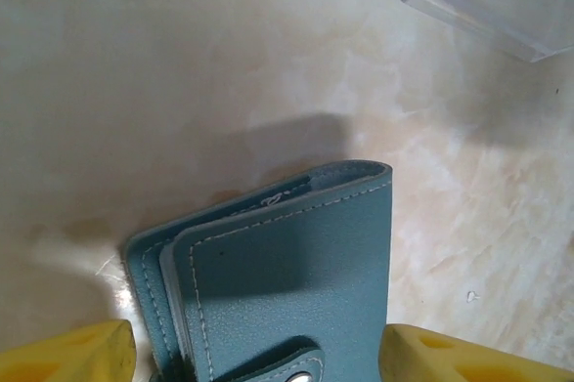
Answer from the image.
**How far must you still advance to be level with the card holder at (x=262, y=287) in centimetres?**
Approximately 0.6 centimetres

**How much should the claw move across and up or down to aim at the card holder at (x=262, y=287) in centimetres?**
0.1 centimetres to the right, 1.2 centimetres up

